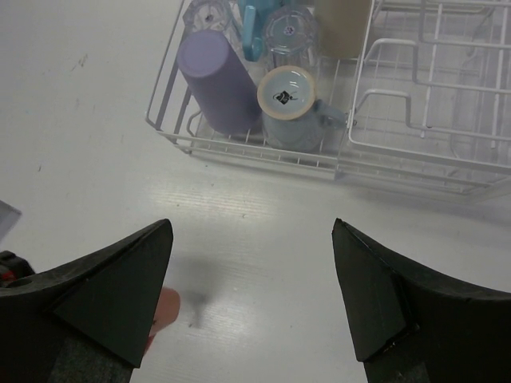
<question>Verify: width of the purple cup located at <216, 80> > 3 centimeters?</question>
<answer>yes</answer>
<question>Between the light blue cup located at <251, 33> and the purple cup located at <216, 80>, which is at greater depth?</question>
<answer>The light blue cup, it's more distant.</answer>
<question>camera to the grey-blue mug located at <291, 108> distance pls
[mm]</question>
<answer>Roughly 346 millimeters from the viewpoint.</answer>
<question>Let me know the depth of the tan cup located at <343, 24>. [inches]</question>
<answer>Somewhere near 15.1 inches.</answer>
